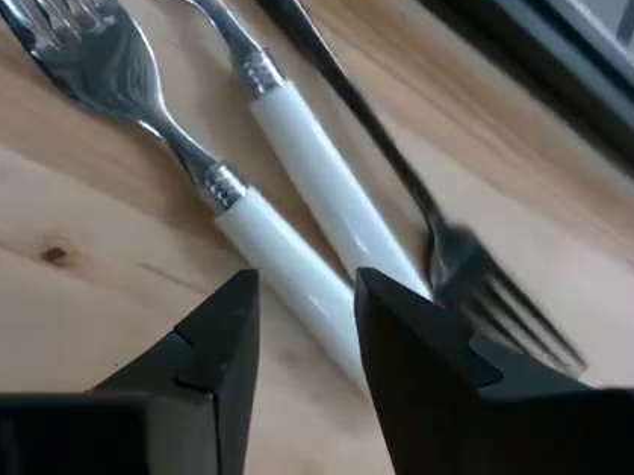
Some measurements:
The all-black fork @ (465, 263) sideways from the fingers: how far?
55 millimetres to the right

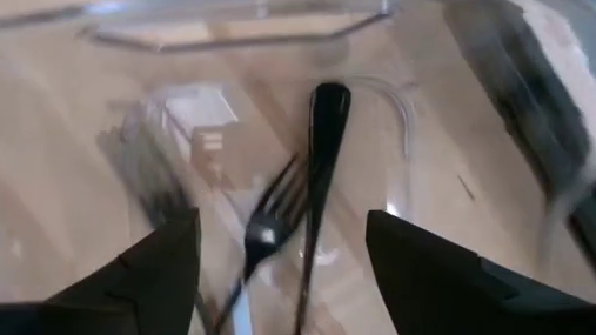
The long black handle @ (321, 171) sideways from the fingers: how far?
20 millimetres to the right

